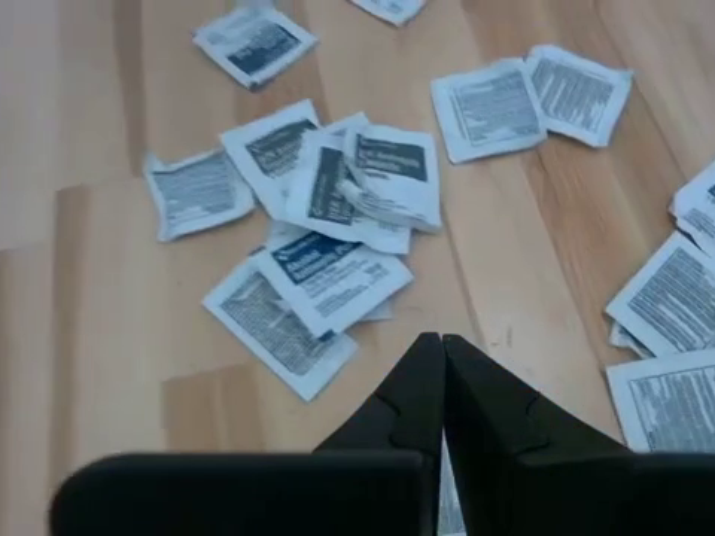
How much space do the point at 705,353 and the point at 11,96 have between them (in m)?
0.35

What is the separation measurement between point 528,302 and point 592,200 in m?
0.06

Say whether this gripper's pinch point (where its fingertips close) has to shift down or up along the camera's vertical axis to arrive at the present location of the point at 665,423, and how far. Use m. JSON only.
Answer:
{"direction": "down", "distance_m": 0.042}

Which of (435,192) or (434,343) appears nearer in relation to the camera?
(434,343)

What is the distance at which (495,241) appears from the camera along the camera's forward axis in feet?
0.71

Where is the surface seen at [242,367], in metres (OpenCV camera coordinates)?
(-0.047, 0.041, 0.203)

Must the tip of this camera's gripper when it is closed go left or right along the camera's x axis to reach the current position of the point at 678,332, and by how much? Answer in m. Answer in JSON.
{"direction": "right", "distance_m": 0.115}

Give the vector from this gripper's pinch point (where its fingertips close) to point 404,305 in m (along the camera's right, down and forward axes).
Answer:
(0.001, -0.003, 0.100)

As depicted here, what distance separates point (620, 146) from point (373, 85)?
0.420 feet

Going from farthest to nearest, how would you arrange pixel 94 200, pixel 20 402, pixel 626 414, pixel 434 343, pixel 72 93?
pixel 72 93
pixel 94 200
pixel 20 402
pixel 626 414
pixel 434 343

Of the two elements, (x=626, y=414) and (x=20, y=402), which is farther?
(x=20, y=402)

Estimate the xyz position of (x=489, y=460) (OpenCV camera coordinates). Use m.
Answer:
(0.019, 0.028, 0.068)

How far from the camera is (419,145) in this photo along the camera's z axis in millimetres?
228

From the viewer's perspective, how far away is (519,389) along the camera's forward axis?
0.246ft

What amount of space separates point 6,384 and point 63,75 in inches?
6.29

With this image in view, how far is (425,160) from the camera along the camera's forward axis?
0.23 metres

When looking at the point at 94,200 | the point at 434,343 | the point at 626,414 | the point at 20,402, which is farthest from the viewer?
the point at 94,200

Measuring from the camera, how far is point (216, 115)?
250 mm

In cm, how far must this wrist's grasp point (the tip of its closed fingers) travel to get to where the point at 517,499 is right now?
5.2

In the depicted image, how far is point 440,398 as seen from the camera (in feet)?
0.24

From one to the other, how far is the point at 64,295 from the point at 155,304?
0.134 feet

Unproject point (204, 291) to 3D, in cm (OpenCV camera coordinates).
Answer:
(-6.6, 1.0, 21.6)

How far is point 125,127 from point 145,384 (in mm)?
130

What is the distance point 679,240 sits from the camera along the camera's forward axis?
208 mm

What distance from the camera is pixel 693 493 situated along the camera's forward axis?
0.03 meters

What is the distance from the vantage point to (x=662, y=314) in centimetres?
19.5

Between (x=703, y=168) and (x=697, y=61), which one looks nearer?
(x=703, y=168)
